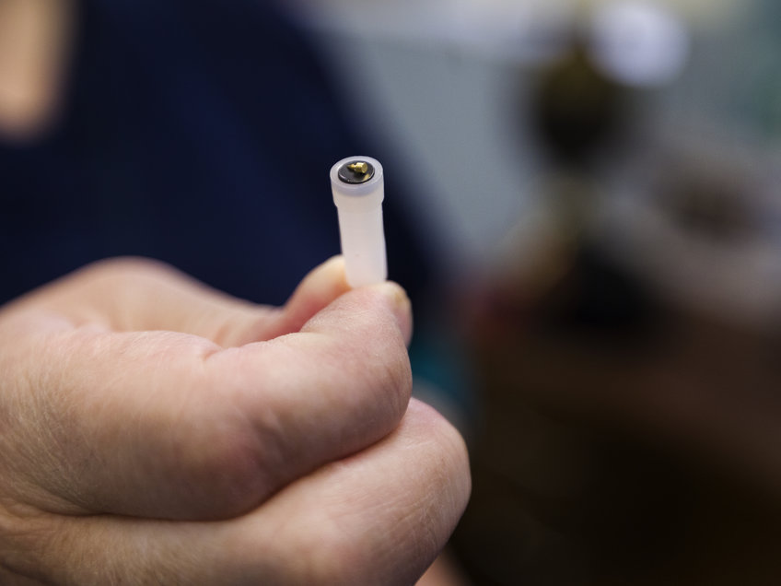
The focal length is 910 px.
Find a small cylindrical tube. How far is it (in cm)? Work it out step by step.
Position in the image: (360, 218)
Endpoints: (355, 157), (367, 284)
Size in pixels = √((367 − 355)² + (284 − 157)²) = 128 px
Actual size ≈ 2.2 cm
Depth = focal length × actual size ÷ size in pixels = 910 × 2.2 ÷ 128 = 15.6 cm
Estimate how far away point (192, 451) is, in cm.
12.9
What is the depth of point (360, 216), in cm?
15.6
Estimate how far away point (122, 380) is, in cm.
13.4
